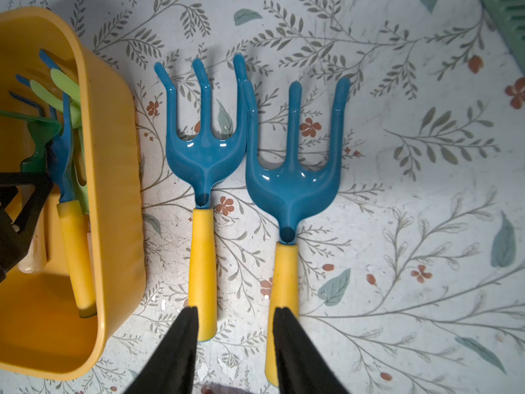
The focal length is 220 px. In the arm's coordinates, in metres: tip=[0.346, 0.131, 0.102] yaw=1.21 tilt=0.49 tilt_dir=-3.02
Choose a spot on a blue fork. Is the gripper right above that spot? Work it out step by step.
Blue fork: pixel (292, 192)
Spot straight below the gripper: (267, 253)
Offset right in the image ≈ 0.020 m
Offset up in the image ≈ 0.050 m
Image right, in the arm's axes = (cos(yaw), sin(yaw)) = (cos(1.21), sin(1.21)) = (0.353, 0.936)
Image up, in the arm's axes = (-sin(yaw), cos(yaw)) = (-0.936, 0.353)
Move = offset right × image right + offset up × image up = 0.020 × (0.353, 0.936) + 0.050 × (-0.936, 0.353) = (-0.040, 0.036) m
Goal = tip + move = (0.346, 0.131) + (-0.040, 0.036) = (0.306, 0.167) m
Distance to move = √((-0.040)² + 0.036²) = 0.054 m
Lined up (within 0.02 m)? 0.054 ≥ 0.02, so no
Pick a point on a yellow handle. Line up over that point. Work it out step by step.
Yellow handle: pixel (69, 209)
Spot straight below the gripper: (267, 253)
Offset right in the image ≈ -0.183 m
Offset up in the image ≈ 0.031 m
Image right, in the arm's axes = (cos(yaw), sin(yaw)) = (cos(1.21), sin(1.21)) = (0.353, 0.936)
Image up, in the arm's axes = (-sin(yaw), cos(yaw)) = (-0.936, 0.353)
Move = offset right × image right + offset up × image up = -0.183 × (0.353, 0.936) + 0.031 × (-0.936, 0.353) = (-0.094, -0.160) m
Goal = tip + move = (0.346, 0.131) + (-0.094, -0.160) = (0.252, -0.029) m
Distance to move = √((-0.094)² + (-0.160)²) = 0.186 m
Lined up to begin with (within 0.02 m)? 0.186 ≥ 0.02, so no
